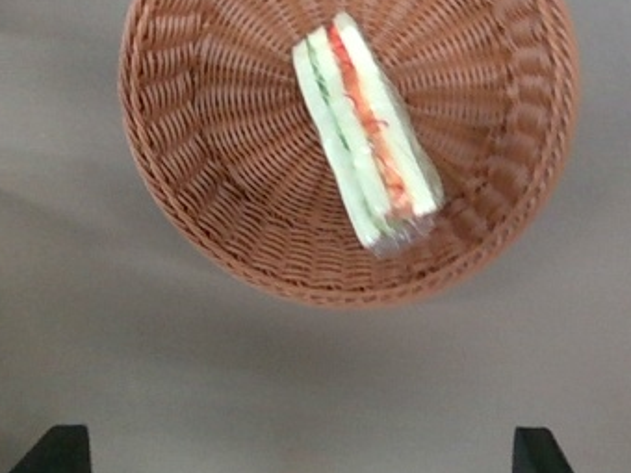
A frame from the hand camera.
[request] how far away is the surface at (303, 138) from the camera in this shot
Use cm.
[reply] The camera is 50.9 centimetres from the surface at (303, 138).
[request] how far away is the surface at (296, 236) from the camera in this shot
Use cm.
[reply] The camera is 53.3 centimetres from the surface at (296, 236).
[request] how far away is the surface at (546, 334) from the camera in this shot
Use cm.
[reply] The camera is 56.7 centimetres from the surface at (546, 334).
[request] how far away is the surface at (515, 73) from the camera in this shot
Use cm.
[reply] The camera is 47.6 centimetres from the surface at (515, 73).
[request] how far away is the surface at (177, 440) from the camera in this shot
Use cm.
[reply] The camera is 63.7 centimetres from the surface at (177, 440).
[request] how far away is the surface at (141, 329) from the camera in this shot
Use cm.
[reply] The camera is 59.7 centimetres from the surface at (141, 329).
